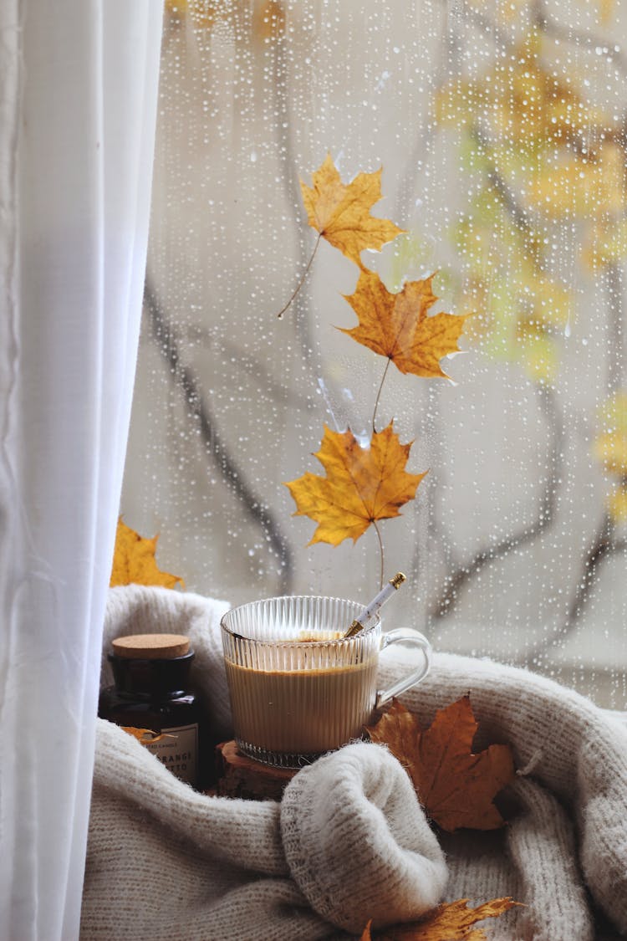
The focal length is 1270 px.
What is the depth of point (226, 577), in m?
0.886
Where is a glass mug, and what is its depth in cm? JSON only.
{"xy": [304, 675], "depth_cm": 68.7}
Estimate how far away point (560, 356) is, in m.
0.833
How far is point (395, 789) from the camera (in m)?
0.658
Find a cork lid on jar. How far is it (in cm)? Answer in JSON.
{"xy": [150, 646], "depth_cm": 72.3}
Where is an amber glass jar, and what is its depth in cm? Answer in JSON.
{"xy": [158, 700], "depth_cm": 72.3}
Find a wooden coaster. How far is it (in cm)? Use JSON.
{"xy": [248, 775], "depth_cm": 71.0}
